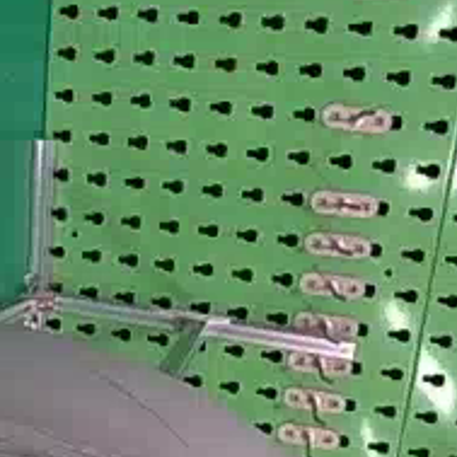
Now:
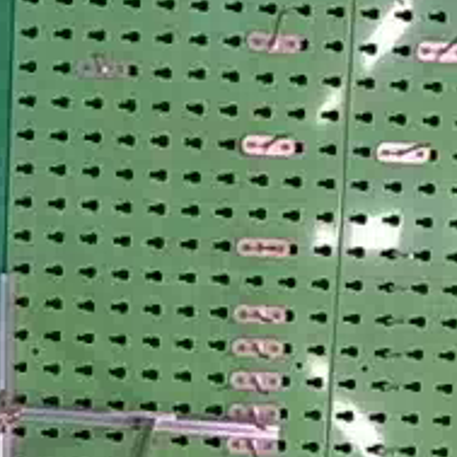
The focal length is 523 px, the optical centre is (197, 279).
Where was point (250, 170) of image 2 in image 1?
[349, 15]
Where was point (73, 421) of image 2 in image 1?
[113, 317]
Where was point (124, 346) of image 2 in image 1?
[176, 235]
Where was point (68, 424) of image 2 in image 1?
[107, 320]
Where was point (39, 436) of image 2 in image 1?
[74, 331]
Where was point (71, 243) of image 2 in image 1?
[121, 105]
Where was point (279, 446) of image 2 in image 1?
[353, 368]
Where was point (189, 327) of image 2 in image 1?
[255, 215]
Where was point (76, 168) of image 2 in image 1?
[129, 10]
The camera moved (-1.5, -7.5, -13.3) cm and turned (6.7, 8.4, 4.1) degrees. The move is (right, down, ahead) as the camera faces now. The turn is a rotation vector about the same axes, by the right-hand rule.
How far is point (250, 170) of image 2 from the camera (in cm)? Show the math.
Same point in image 1: (349, 15)
Lens distortion: small
With the camera's turn undone = (349, 15) rotated by (-6.7, -8.4, -4.1) degrees = (248, 87)
Disparity in y = 87 - 170 = -83 px
Pixels from centre = 87 - 279 = -192 px
Depth = (focal length · move down - pixels from centre · move ahead) / disparity = (523 · (-7.5) - (-192) · (-13.3)) / (-83) = (-3922.5 - 2553.6) / (-83) = -6476.1 / (-83) = 78.0 cm
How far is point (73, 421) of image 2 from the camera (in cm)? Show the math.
Same point in image 1: (113, 317)
Lens distortion: small
With the camera's turn undone = (113, 317) rotated by (-6.7, -8.4, -4.1) degrees = (35, 391)
Disparity in x = 35 - 73 = -38 px
Pixels from centre = 35 - 197 = -162 px
Depth = (focal length · move right - pixels from centre · move ahead) / disparity = (523 · (-1.5) - (-162) · (-13.3)) / (-38) = (-784.5 - 2154.6) / (-38) = -2939.1 / (-38) = 77.3 cm
